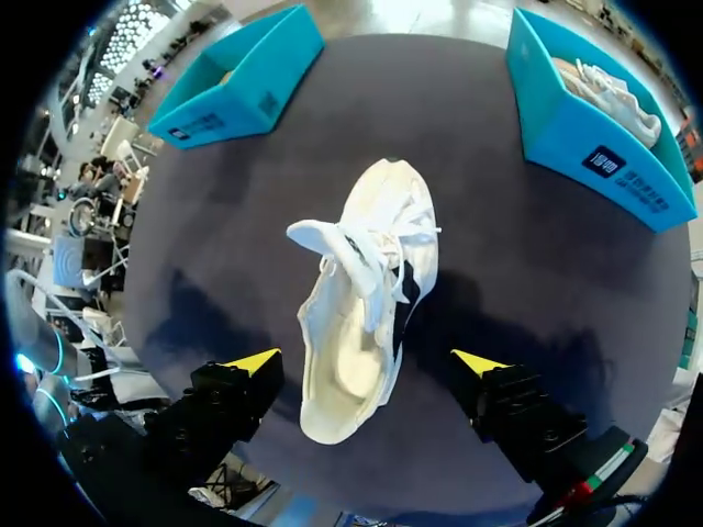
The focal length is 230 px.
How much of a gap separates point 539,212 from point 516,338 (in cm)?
16.3

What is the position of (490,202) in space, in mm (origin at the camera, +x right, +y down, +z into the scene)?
(153, -83, 248)

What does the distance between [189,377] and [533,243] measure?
640mm

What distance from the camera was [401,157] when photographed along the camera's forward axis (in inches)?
10.93

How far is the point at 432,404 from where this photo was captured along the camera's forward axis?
0.242 meters

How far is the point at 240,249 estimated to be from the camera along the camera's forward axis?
323 mm

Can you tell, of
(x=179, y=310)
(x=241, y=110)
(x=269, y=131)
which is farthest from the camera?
(x=179, y=310)

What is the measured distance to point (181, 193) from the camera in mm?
388

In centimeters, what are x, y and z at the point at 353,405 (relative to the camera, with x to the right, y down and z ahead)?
(-1.2, 12.5, 18.6)

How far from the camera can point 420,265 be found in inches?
8.37

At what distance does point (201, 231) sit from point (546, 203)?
564mm

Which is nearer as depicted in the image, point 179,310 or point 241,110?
point 241,110

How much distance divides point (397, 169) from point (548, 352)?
0.290 m

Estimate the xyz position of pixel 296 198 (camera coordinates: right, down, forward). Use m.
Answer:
(-0.100, -0.102, 0.307)

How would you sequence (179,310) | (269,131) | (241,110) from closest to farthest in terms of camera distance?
1. (241,110)
2. (269,131)
3. (179,310)

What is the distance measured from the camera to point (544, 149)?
198 millimetres

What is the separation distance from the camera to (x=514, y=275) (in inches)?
9.25

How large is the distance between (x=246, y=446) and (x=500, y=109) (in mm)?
727

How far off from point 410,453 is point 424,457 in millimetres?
21

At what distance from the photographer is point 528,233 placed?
9.20 inches

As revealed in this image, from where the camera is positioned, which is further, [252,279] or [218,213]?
[218,213]

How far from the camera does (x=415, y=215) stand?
195 mm

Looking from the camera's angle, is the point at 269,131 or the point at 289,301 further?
the point at 269,131
